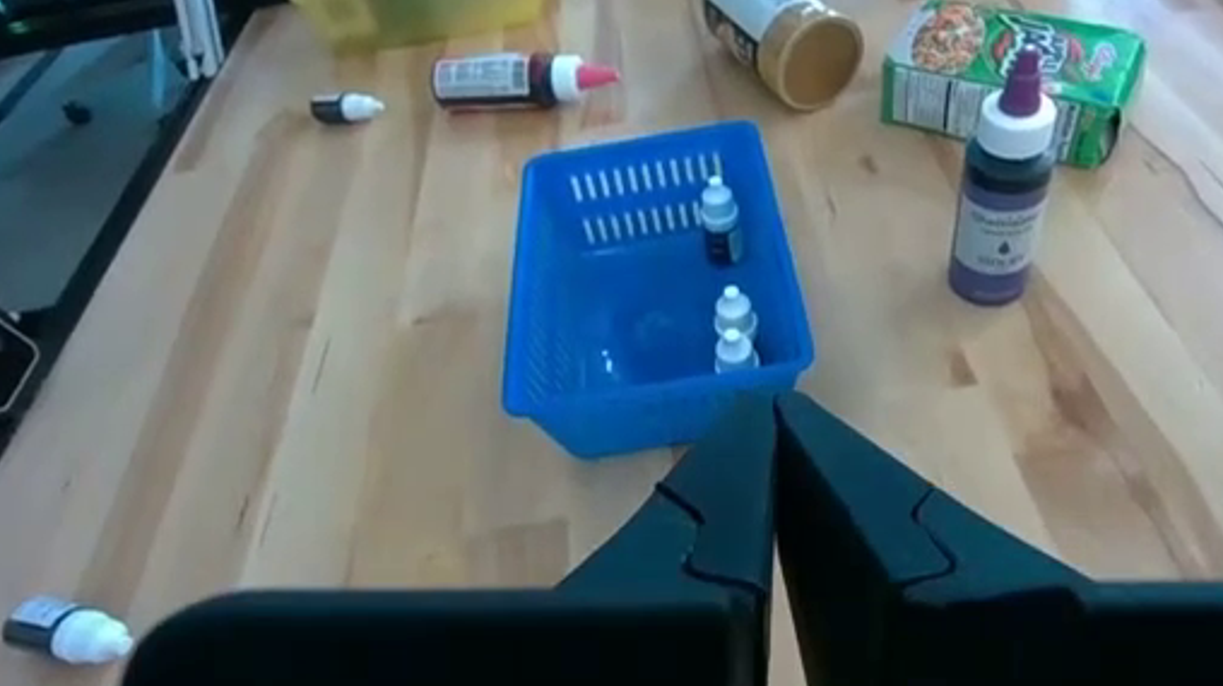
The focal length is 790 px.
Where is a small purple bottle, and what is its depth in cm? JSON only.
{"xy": [1012, 160], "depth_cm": 29.9}
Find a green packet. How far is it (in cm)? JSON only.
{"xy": [952, 49], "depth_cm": 42.4}
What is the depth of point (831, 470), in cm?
7.9
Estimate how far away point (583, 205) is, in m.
0.392
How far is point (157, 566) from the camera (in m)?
0.319
